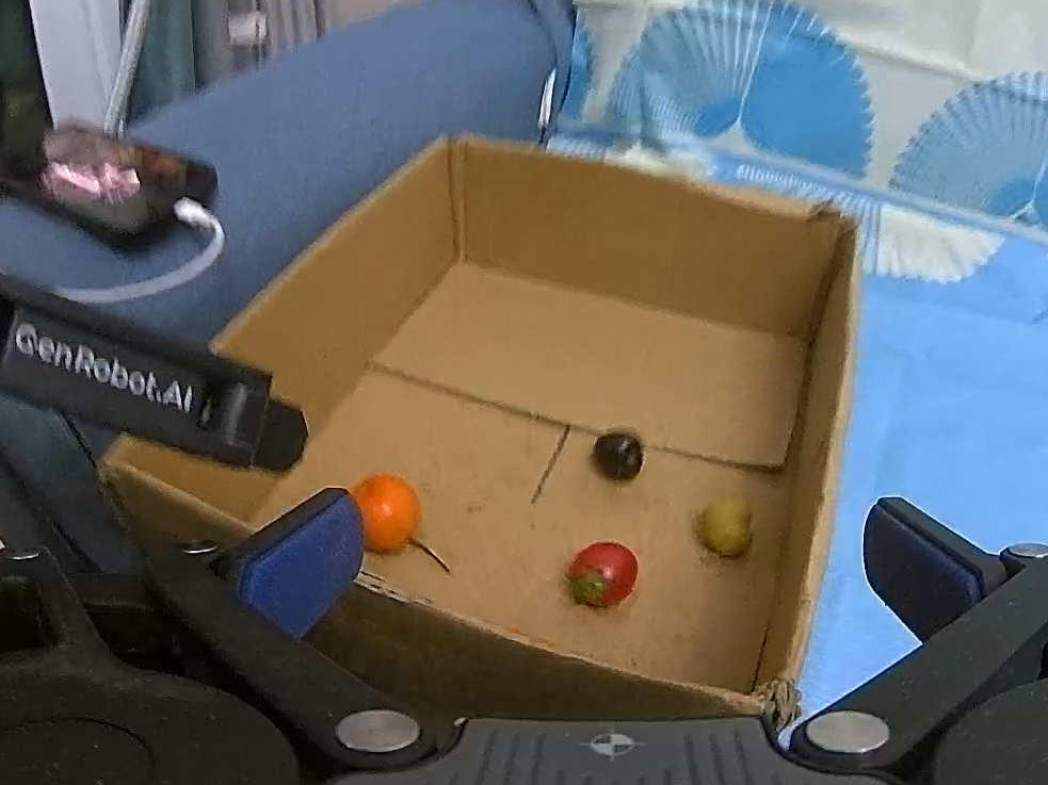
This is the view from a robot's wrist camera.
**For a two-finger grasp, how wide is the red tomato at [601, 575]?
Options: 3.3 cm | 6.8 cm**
3.3 cm

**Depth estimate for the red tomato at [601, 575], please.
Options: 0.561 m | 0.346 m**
0.346 m

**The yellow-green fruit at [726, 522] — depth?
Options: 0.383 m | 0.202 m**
0.383 m

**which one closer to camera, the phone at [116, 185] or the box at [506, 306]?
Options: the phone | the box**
the phone

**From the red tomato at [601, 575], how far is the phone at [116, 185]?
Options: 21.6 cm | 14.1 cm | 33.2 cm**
33.2 cm

